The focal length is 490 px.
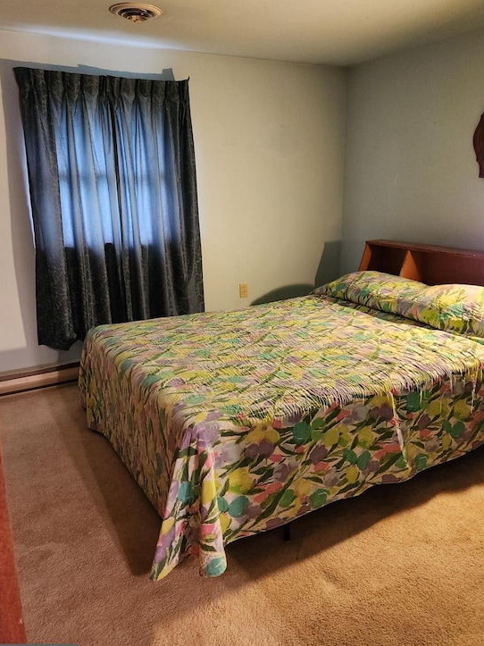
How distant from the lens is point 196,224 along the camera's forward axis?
11.5ft

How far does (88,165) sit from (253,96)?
1.39 metres

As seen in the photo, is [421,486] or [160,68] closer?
[421,486]

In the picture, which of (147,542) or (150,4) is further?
(150,4)

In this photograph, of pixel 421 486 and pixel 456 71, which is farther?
pixel 456 71

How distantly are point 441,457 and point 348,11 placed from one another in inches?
91.3

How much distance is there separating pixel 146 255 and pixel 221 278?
0.71m

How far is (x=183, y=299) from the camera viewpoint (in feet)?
11.8

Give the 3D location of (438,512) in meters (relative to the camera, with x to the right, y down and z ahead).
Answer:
(0.82, 0.79, 2.08)

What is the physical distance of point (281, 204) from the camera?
13.1 ft

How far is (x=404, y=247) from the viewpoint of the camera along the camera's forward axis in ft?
11.2

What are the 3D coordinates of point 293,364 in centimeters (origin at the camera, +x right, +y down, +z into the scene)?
(23, 18, 219)

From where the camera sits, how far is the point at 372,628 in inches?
61.5

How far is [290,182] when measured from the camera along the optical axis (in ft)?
13.1

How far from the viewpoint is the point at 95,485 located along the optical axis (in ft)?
7.49

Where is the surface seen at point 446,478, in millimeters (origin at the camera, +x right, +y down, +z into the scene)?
(952, 720, 2316)

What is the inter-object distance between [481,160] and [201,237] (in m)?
1.96

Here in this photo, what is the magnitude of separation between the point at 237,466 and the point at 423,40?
299 cm

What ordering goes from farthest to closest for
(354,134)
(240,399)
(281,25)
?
(354,134), (281,25), (240,399)

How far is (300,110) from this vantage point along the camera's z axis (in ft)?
12.7

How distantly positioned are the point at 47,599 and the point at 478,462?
1.98 meters

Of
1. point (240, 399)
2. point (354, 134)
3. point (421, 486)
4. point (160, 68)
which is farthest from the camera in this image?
point (354, 134)

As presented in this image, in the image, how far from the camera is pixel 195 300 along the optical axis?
3675 millimetres
